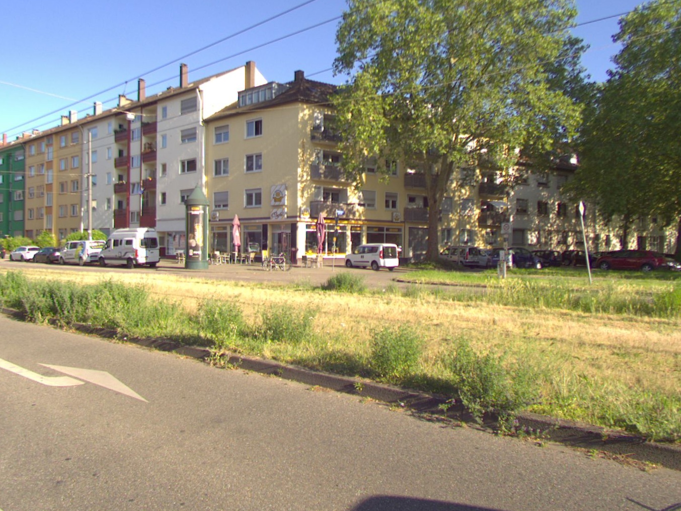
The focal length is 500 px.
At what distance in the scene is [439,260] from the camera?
39.7m

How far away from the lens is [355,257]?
36478 millimetres

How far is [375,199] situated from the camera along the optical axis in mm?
42858

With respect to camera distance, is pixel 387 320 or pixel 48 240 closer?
pixel 387 320

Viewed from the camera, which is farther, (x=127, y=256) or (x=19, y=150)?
(x=19, y=150)

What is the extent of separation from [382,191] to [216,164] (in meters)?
15.2

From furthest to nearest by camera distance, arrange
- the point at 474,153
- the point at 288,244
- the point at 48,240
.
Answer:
1. the point at 48,240
2. the point at 474,153
3. the point at 288,244

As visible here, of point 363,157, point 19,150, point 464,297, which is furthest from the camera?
point 19,150

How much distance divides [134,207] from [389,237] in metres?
26.3

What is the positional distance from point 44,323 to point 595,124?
126 feet

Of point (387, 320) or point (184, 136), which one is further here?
point (184, 136)

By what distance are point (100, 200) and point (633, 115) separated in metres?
49.9

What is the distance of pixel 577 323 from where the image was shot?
9.10 m

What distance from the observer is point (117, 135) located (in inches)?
2047

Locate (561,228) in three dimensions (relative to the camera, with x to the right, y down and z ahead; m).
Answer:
(24.45, -2.93, 58.74)

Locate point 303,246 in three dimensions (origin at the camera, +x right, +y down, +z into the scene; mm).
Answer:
(-2888, -681, 38517)

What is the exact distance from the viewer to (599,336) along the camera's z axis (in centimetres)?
775

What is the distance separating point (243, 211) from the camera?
41.6 meters

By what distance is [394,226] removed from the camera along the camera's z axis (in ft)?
144

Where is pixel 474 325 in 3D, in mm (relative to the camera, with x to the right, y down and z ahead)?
(2221, 1127, 8693)

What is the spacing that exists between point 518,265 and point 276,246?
17.7 m

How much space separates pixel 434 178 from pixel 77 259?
3105 centimetres

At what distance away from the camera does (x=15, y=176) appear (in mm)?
67883
